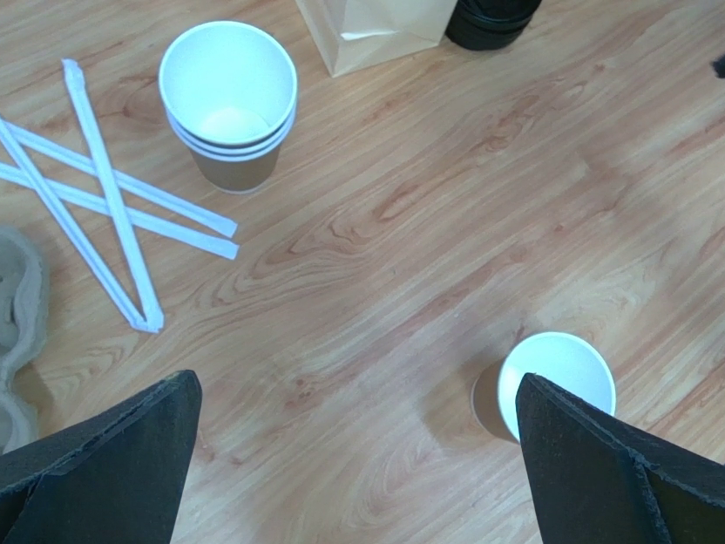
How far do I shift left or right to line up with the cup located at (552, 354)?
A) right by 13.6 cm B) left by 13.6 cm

A)

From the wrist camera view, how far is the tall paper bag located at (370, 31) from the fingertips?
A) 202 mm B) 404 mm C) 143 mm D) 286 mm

B)

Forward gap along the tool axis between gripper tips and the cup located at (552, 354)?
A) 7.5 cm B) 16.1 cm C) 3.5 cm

B)

